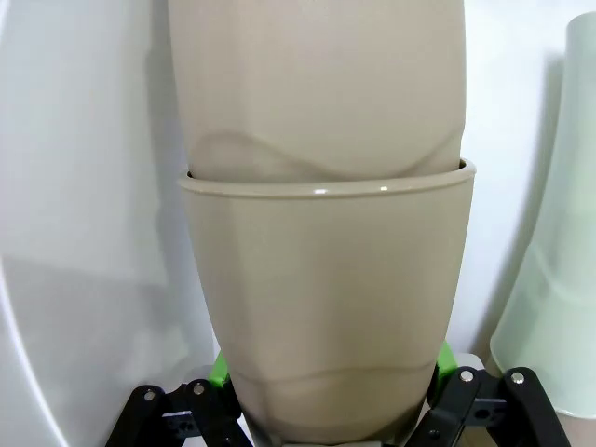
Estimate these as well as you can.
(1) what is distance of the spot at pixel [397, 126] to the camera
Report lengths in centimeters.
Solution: 6.1 centimeters
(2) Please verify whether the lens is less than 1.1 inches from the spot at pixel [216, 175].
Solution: nope
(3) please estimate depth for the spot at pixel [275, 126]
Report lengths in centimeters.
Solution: 6.0 centimeters
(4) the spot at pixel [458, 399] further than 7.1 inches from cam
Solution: nope
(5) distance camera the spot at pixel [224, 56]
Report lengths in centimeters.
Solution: 5.6 centimeters
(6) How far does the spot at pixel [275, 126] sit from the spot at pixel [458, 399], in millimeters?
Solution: 88 millimeters
